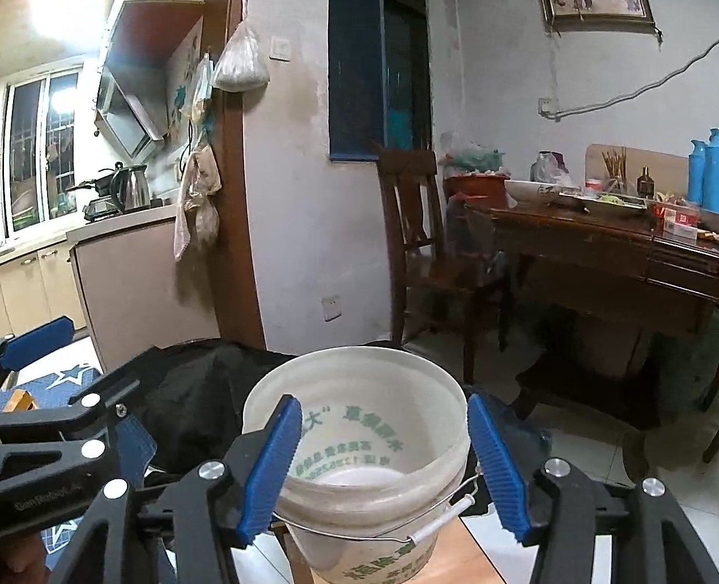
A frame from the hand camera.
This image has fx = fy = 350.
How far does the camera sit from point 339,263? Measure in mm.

1327 mm

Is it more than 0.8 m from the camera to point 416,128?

yes

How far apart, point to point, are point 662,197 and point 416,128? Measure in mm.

1310 mm

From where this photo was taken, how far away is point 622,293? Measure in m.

0.531 m

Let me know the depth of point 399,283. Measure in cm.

149.9 cm

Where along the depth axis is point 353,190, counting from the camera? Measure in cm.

130.5 cm

